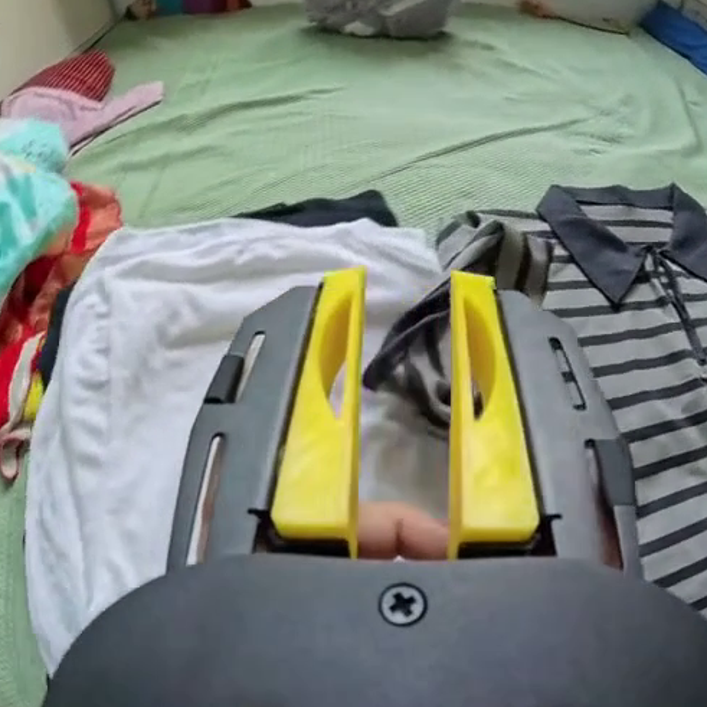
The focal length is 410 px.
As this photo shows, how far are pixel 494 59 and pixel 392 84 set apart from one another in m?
0.297

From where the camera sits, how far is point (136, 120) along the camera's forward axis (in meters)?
0.604

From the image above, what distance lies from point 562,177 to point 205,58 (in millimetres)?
815

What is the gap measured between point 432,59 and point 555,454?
2.952 ft

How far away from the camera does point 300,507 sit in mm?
69

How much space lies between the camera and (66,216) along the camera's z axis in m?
0.376

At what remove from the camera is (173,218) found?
470 millimetres

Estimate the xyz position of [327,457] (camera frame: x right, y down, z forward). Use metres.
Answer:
(-0.005, 0.019, 0.076)

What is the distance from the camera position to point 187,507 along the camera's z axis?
0.230ft

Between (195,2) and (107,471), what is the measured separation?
54.66 inches

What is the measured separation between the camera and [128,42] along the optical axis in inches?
33.01

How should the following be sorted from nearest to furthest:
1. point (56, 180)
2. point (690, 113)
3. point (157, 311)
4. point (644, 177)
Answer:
point (157, 311)
point (56, 180)
point (644, 177)
point (690, 113)

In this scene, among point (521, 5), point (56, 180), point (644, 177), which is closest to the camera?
point (56, 180)

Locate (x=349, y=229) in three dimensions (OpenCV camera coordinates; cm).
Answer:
(-0.4, -8.6, 27.5)

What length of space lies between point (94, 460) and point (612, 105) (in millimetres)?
920

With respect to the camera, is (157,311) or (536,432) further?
(157,311)

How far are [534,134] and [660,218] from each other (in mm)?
238

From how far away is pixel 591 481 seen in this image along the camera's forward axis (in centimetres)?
6.6

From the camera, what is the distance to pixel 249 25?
844 mm

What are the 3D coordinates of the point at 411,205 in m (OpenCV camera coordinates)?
(0.065, -0.170, 0.440)

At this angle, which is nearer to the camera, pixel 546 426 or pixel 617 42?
pixel 546 426

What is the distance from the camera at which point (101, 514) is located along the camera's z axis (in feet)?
0.602

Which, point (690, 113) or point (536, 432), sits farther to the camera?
point (690, 113)
